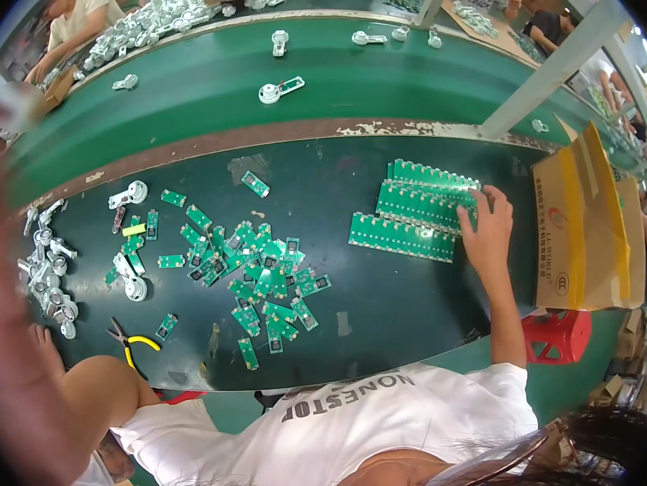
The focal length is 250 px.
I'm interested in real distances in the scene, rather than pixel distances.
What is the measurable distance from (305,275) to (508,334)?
0.343 metres

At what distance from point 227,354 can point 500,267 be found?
17.06 inches

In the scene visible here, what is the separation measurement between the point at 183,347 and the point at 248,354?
0.372 ft

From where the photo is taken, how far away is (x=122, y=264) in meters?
0.332

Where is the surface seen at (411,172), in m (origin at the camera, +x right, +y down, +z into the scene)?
(0.149, -0.119, 0.393)

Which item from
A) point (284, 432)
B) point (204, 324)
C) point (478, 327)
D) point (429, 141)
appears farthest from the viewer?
point (429, 141)

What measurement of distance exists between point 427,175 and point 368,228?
146 mm

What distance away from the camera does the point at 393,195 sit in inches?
14.72

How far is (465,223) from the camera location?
34.3 cm

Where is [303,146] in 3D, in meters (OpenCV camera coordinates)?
(-0.033, -0.162, 0.396)

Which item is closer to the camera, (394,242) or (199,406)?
(199,406)

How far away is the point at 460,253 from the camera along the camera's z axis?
1.284 ft

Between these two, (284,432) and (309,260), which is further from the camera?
(309,260)

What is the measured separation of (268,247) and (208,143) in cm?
22.0

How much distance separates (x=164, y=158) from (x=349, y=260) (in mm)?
374

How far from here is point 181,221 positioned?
0.358m

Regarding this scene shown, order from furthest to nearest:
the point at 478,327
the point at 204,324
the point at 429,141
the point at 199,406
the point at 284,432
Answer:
1. the point at 429,141
2. the point at 478,327
3. the point at 204,324
4. the point at 199,406
5. the point at 284,432

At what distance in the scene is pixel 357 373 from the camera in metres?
0.349

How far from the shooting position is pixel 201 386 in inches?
12.75

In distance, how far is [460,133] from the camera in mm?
429

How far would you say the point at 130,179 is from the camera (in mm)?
361

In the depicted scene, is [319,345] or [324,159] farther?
[324,159]

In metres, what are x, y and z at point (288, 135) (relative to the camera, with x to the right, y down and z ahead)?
(-0.060, -0.182, 0.395)
